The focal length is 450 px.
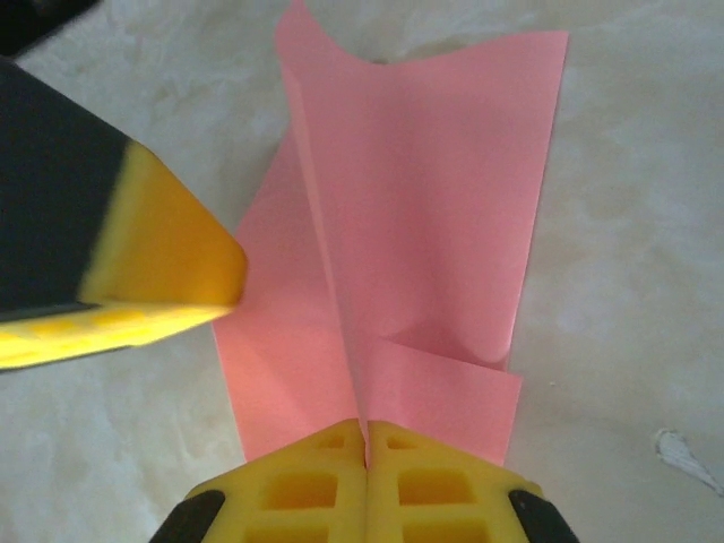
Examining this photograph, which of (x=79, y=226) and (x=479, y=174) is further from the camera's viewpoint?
(x=479, y=174)

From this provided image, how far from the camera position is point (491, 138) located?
0.124 m

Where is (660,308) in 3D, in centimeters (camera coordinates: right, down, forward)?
(6.2, 0.7, 9.2)

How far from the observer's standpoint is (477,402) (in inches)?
4.06

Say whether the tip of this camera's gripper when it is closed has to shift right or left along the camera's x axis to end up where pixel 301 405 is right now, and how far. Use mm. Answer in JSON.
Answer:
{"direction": "left", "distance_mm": 18}

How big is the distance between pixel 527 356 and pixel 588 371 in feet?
0.042

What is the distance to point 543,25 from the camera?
0.131 meters

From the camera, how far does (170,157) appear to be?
20.6cm

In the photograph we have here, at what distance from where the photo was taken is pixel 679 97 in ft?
0.344

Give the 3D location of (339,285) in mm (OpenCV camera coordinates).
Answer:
(-6, 3, 130)

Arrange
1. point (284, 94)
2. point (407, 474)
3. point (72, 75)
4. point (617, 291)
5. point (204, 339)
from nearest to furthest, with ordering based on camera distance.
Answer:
point (407, 474), point (617, 291), point (204, 339), point (284, 94), point (72, 75)

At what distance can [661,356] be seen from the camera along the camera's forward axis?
0.292 feet

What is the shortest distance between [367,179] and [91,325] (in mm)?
84

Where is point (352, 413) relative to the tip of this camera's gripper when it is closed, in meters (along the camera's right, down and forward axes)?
(-0.003, 0.001, 0.025)

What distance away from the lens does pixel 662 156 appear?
0.102 m

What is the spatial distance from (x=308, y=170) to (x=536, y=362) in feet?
0.324

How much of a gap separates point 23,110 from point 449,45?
0.396 ft

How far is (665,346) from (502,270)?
0.038 metres

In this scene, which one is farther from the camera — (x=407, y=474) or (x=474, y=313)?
(x=474, y=313)

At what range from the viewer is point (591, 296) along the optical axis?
99 mm

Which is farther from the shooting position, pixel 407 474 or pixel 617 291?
pixel 617 291

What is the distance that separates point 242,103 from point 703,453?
19.3 centimetres

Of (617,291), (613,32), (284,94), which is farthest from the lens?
(284,94)

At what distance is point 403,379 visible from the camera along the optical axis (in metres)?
0.111

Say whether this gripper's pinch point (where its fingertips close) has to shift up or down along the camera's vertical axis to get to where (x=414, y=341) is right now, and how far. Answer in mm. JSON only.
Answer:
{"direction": "up", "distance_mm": 19}

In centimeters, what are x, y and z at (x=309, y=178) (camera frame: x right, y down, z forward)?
(-1.8, -3.4, 15.5)

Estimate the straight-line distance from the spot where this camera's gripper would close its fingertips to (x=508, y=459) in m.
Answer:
0.032
